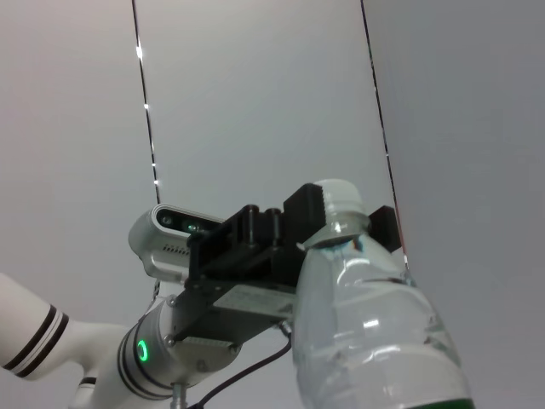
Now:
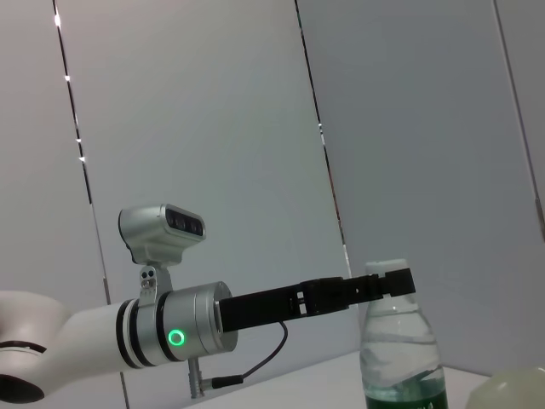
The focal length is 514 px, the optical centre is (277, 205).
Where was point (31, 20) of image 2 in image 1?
[116, 52]
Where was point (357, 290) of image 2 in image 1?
moved
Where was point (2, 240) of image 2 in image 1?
[79, 260]
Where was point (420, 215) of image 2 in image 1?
[492, 254]
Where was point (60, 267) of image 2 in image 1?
[130, 287]
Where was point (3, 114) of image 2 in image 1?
[86, 140]
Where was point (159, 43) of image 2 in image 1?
[232, 74]
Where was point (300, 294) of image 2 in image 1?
moved
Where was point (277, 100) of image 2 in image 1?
[344, 130]
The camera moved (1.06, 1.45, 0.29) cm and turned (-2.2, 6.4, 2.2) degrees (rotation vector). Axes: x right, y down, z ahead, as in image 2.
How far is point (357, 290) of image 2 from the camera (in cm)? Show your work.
Match in image 1: it moved, so can't triangulate
Depth ≈ 38.6 cm
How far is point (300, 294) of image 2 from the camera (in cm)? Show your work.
Match in image 1: it moved, so can't triangulate
Depth ≈ 38.0 cm
